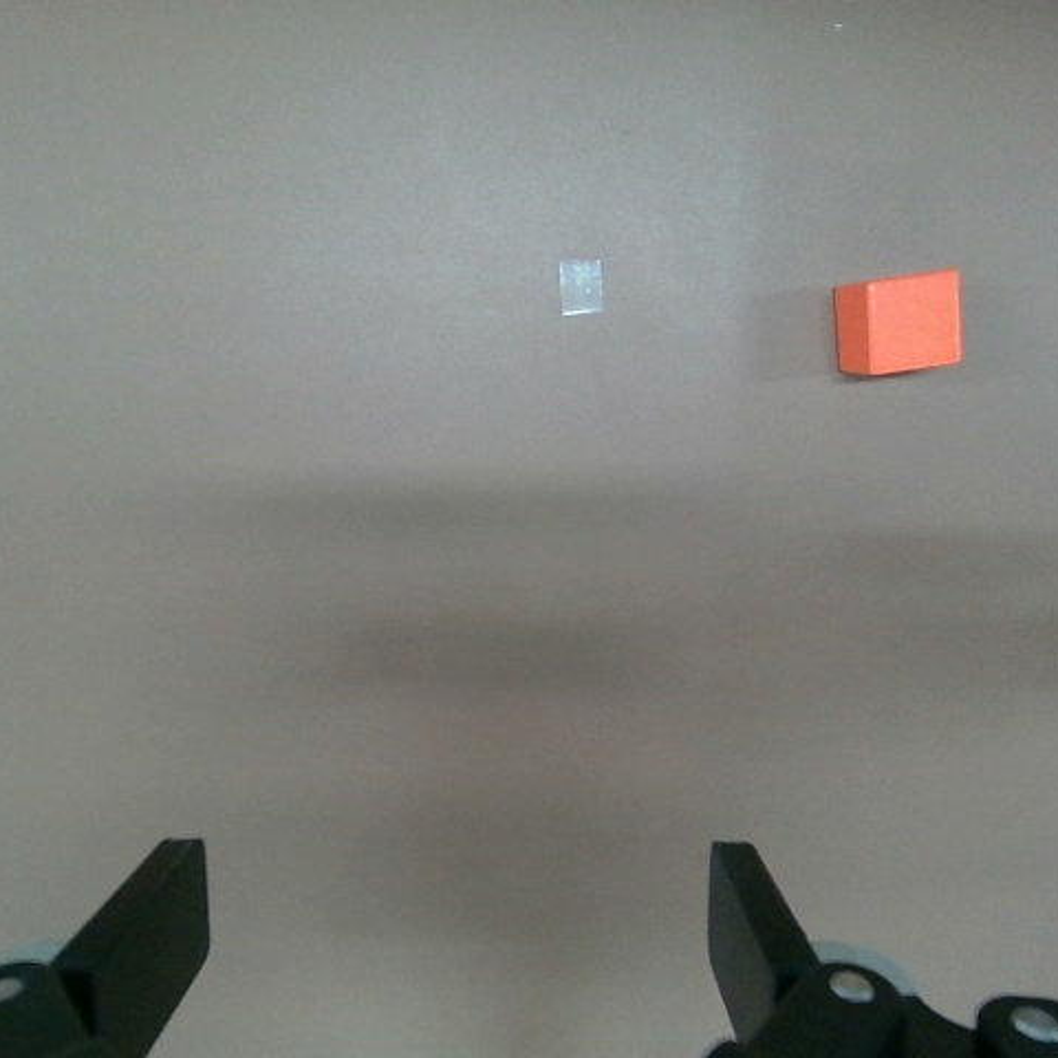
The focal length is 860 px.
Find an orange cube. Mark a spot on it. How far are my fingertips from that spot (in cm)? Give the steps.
Where the fingertips would meet: pixel (460, 861), depth ≈ 16.4 cm
Orange cube: pixel (898, 322), depth ≈ 45.2 cm
Ahead = object depth − fingertip depth = 45.2 − 16.4 = 28.8 cm
Right of the fingertips ≈ 21.5 cm
Down from the fingertips ≈ -17.7 cm
Distance = √(ahead² + right² + down²) = √(28.8² + 21.5² + (-17.7)²) = 40.1 cm
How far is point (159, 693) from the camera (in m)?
0.55
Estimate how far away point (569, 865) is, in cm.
57.5
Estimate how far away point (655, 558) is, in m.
0.53
